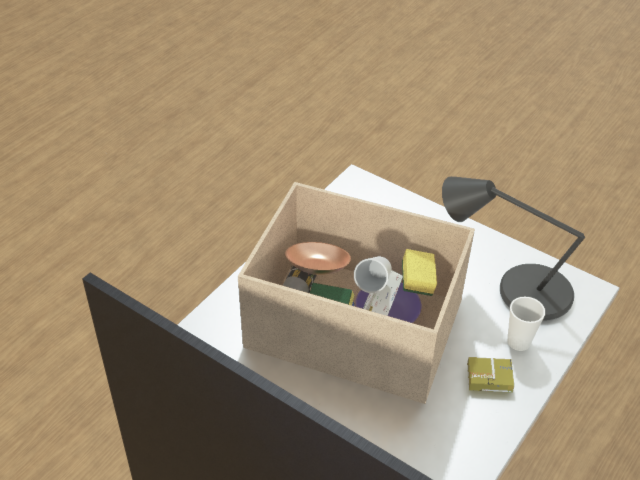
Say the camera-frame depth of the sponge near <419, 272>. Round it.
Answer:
1.8 m
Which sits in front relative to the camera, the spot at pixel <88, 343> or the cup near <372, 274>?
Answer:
the cup near <372, 274>
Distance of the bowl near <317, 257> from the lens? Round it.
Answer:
1.9 m
